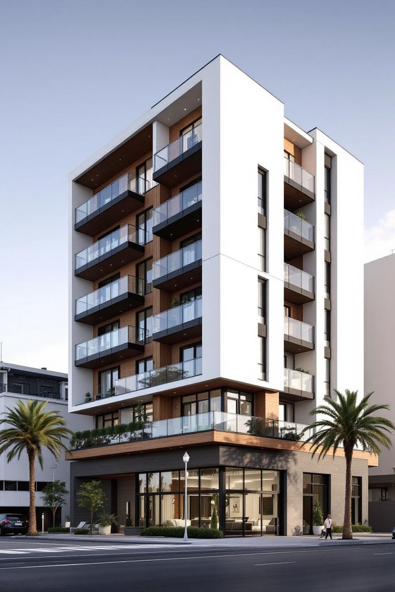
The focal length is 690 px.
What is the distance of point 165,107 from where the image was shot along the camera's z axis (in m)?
43.9

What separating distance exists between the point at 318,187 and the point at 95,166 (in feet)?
54.2

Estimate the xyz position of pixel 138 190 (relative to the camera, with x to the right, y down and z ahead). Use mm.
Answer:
(-4149, -7475, 48312)

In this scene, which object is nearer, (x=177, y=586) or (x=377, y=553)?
(x=177, y=586)

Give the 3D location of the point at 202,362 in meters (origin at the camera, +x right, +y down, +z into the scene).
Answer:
(0.26, 3.68, 38.03)

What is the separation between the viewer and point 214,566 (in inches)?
693

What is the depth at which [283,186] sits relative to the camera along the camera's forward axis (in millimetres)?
43344

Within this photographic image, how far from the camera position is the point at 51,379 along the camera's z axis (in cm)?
6769

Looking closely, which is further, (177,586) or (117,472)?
(117,472)

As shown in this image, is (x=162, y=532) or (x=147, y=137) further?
(x=147, y=137)

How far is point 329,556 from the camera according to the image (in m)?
21.5

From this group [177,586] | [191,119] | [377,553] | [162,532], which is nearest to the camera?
[177,586]

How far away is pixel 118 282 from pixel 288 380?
13.3m

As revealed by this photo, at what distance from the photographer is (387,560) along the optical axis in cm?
1970

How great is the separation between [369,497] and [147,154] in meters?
34.0

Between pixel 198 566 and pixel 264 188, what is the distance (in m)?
28.6

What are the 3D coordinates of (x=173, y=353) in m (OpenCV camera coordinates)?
(-1.53, 3.63, 43.62)

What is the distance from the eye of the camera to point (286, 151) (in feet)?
155

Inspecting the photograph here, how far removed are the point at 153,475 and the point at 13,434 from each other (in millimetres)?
10568

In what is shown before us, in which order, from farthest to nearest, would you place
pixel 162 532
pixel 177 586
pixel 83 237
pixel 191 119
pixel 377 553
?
pixel 83 237
pixel 191 119
pixel 162 532
pixel 377 553
pixel 177 586

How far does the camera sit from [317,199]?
46938mm

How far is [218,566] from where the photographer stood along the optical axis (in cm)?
1761

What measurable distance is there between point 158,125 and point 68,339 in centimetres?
1711
